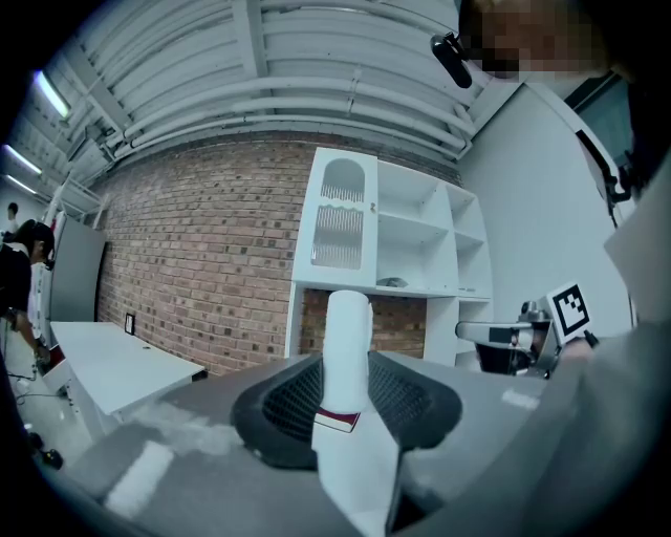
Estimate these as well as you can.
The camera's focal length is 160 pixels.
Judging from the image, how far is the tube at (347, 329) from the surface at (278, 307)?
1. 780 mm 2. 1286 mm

1. 780 mm

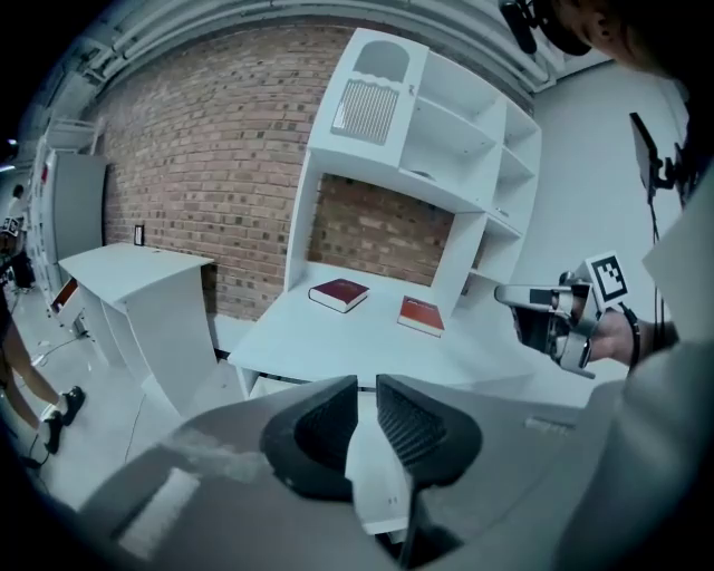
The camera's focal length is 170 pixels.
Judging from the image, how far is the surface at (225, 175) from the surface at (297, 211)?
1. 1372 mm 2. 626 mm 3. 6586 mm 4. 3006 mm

2. 626 mm

